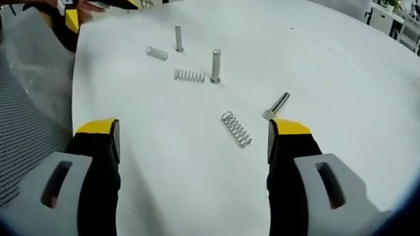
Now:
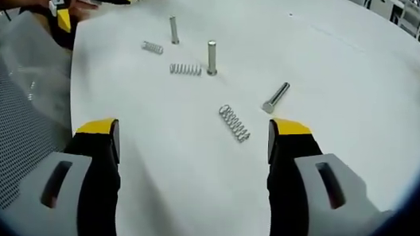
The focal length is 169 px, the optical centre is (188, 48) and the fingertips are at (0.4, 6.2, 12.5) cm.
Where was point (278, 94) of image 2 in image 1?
[279, 102]
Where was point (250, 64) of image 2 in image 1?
[252, 74]
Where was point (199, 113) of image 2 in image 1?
[202, 118]
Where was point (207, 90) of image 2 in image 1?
[209, 97]
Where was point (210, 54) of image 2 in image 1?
[214, 63]
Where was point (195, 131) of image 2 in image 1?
[198, 135]
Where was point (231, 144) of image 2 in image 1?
[232, 149]
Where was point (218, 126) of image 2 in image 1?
[220, 132]
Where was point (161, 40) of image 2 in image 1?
[166, 47]
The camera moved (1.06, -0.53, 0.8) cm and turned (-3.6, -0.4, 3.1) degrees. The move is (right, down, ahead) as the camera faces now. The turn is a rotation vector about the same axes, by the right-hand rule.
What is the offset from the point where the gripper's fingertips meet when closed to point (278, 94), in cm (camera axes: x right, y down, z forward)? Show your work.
Same point in image 1: (279, 102)
Lens distortion: too large to triangulate
Depth by eye: about 20.6 cm
Right of the camera: about 12.5 cm
Down from the camera: about 6.3 cm
From the fingertips = (right, down, depth) - fingertips = (12.5, 6.3, 20.6) - (0.4, 6.2, 12.5) = (12.1, 0.1, 8.1) cm
If I closed now, would that point be between the fingertips? no
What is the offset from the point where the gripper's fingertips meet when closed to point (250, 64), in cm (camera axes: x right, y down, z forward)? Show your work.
Same point in image 1: (252, 74)
Lens distortion: small
Without the rotation = (252, 74) rotated by (3.6, 0.4, -3.1) degrees = (254, 60)
Disparity in x = 254 - 250 = 4 px, too small to triangulate
Depth by eye: about 27.6 cm
Right of the camera: about 10.8 cm
Down from the camera: about 2.8 cm
From the fingertips = (right, down, depth) - fingertips = (10.8, 2.8, 27.6) - (0.4, 6.2, 12.5) = (10.4, -3.4, 15.1) cm
If I closed now, would that point be between the fingertips? no
